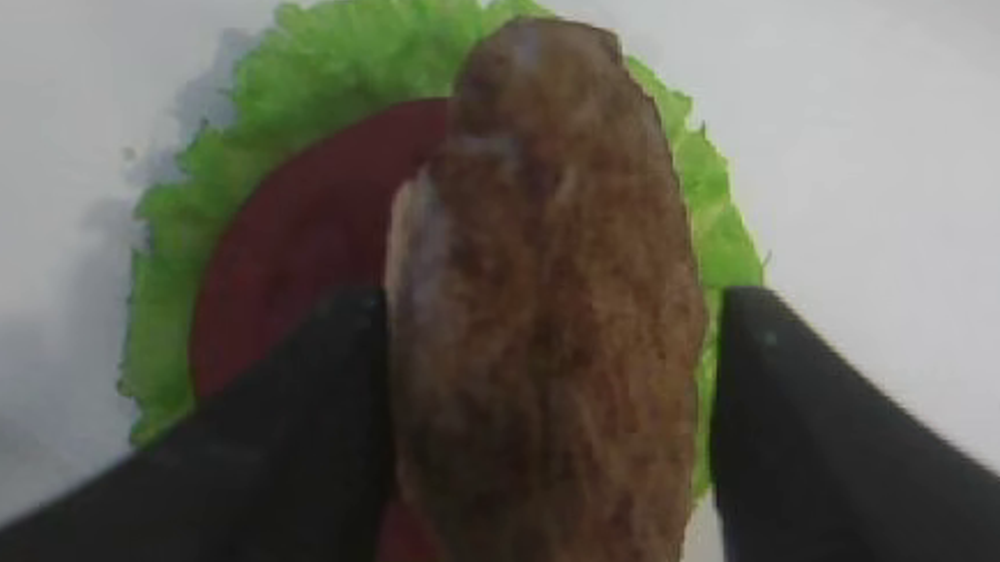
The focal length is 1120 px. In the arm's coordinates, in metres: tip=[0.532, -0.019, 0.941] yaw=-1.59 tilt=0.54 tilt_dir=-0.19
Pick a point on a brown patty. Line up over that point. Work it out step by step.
Brown patty: pixel (547, 360)
Spot straight below the gripper: (557, 371)
Gap right in the picture ≈ -0.003 m
Gap up in the picture ≈ 0.002 m
Picture right, in the arm's axes = (cos(yaw), sin(yaw)) = (cos(-1.59), sin(-1.59)) = (-0.019, -1.000)
Picture up, in the arm's axes = (-sin(yaw), cos(yaw)) = (1.000, -0.019)
Move = gap right × picture right + gap up × picture up = -0.003 × (-0.019, -1.000) + 0.002 × (1.000, -0.019) = (0.002, 0.003) m
Target = tip + move = (0.532, -0.019) + (0.002, 0.003) = (0.534, -0.016) m
Distance to move = √(0.002² + 0.003²) = 0.004 m
Lined up before moving (within 0.02 m)? 0.004 < 0.02, so yes
